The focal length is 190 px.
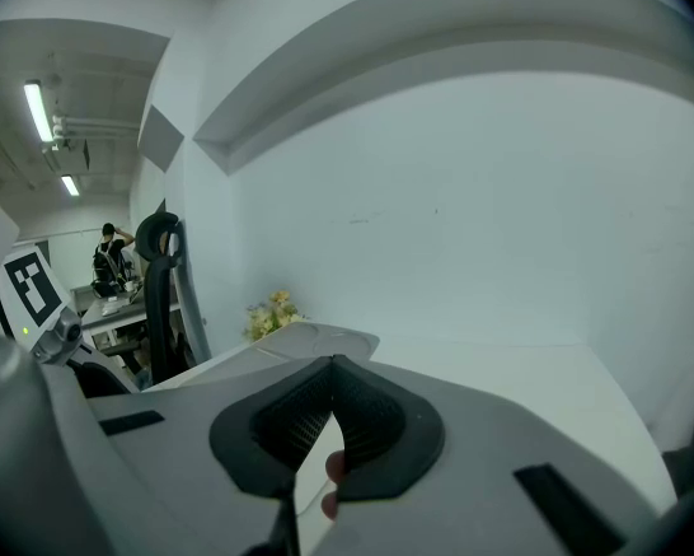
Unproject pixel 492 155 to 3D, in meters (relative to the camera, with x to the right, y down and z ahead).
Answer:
(0.274, -0.218, 0.272)

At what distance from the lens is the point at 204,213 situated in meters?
0.581

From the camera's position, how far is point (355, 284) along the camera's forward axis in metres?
0.474

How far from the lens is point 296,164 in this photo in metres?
0.475

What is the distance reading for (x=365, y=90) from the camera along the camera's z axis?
13.27 inches

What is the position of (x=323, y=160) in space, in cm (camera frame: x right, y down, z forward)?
(-5.7, -29.7, 43.5)

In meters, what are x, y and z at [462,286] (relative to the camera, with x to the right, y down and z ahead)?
(0.230, 0.020, 0.358)

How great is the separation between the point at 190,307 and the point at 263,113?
0.805 m

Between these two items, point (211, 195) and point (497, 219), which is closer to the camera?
point (497, 219)

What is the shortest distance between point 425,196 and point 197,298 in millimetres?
781

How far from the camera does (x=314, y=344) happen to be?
0.302 metres

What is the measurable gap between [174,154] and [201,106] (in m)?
0.266

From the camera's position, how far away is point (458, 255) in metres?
0.349

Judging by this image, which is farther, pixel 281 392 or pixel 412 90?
pixel 412 90

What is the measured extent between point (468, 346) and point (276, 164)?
69.4 centimetres

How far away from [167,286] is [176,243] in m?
0.172

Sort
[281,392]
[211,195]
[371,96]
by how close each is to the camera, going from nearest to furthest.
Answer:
[281,392] → [371,96] → [211,195]

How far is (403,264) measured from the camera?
1.332 ft

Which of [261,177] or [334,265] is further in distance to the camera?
[261,177]

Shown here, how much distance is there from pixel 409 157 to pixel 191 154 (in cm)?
75.3

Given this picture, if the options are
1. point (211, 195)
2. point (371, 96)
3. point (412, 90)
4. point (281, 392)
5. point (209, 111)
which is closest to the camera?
point (281, 392)

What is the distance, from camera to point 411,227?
0.380 m

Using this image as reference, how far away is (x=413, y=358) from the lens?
0.363 meters
